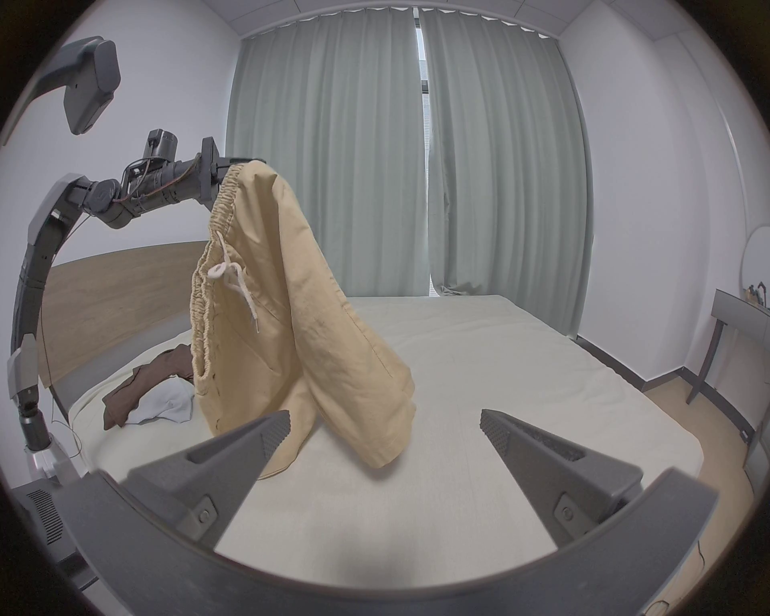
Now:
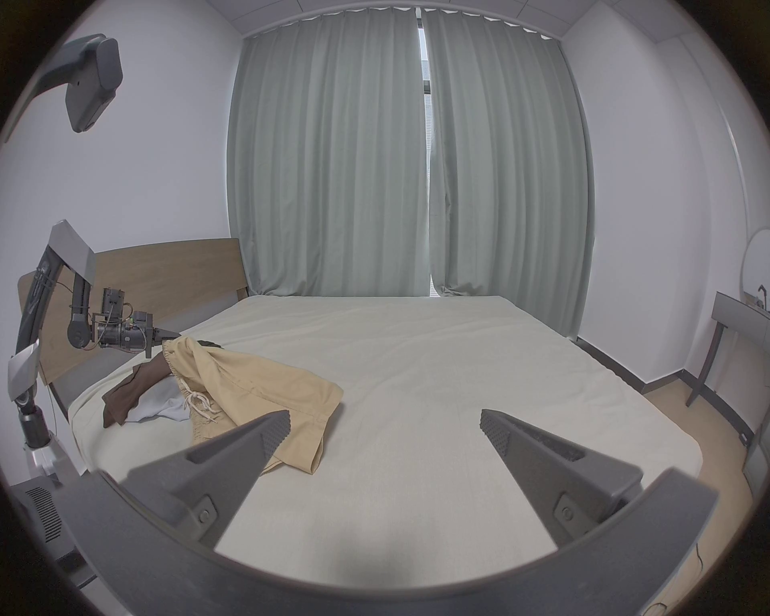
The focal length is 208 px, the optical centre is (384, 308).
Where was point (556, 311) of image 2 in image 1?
[556, 309]
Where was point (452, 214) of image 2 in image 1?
[451, 213]
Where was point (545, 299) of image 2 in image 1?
[544, 298]
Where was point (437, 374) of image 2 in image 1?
[437, 373]
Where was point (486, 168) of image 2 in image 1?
[484, 167]
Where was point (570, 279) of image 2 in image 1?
[569, 278]
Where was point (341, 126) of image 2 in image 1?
[339, 127]
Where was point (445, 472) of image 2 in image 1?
[446, 471]
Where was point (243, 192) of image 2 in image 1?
hidden
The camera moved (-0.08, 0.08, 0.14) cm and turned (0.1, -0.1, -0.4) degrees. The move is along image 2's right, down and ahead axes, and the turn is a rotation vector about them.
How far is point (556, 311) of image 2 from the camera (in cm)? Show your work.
Same point in image 1: (556, 309)
Lens distortion: too large to triangulate
Depth ≈ 136.6 cm
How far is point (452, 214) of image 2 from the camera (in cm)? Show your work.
Same point in image 1: (451, 213)
Lens distortion: too large to triangulate
Depth ≈ 128.4 cm
